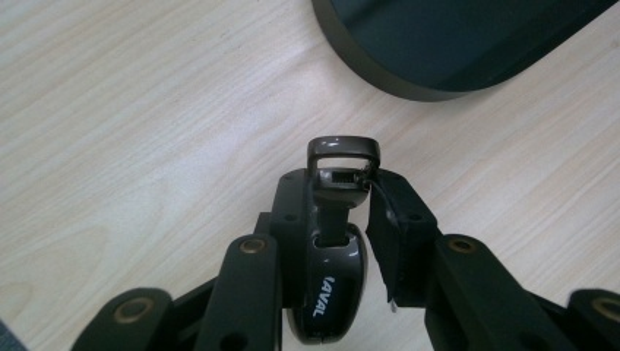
How much extra distance from the camera does the dark car key fob at (x=326, y=281) have compared with the spot at pixel (x=435, y=262)?
1. 0.6in
2. 2.2in
3. 1.5in
4. 1.0in
Answer: 3. 1.5in
Which is farther from the spot the photo was taken from, the spot at pixel (x=522, y=234) or the black oval tray at (x=380, y=69)?
1. the black oval tray at (x=380, y=69)
2. the spot at pixel (x=522, y=234)
Answer: 2. the spot at pixel (x=522, y=234)
What is the direct line distance between the dark car key fob at (x=326, y=281) and the black oval tray at (x=380, y=69)?
1. 4.6in
2. 8.1in
Answer: 1. 4.6in
Length of the straight line joining the spot at pixel (x=27, y=138) and the spot at pixel (x=236, y=27)?
1. 24.5in
2. 5.1in
3. 11.2in
Answer: 2. 5.1in
